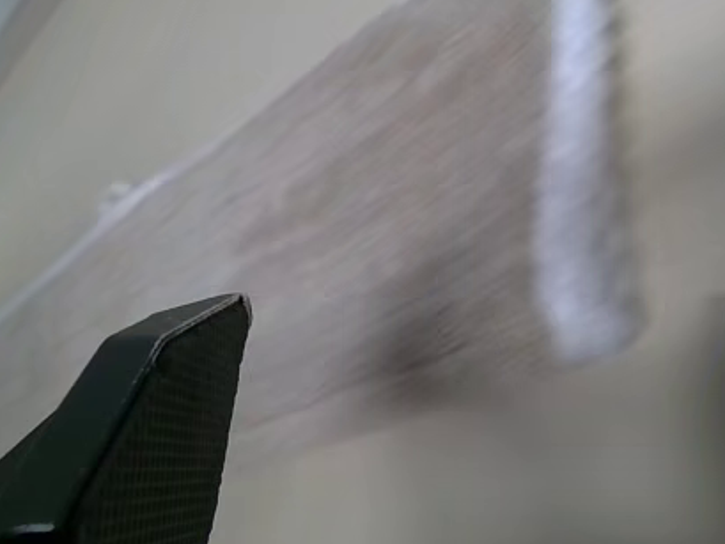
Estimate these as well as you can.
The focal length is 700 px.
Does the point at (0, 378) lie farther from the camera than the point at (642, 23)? Yes.
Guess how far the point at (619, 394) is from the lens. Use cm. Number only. 10.6
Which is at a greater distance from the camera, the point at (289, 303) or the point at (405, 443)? point at (289, 303)
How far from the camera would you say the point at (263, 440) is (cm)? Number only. 17.4
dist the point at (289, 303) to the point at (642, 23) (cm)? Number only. 10.6
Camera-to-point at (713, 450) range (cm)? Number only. 9.2
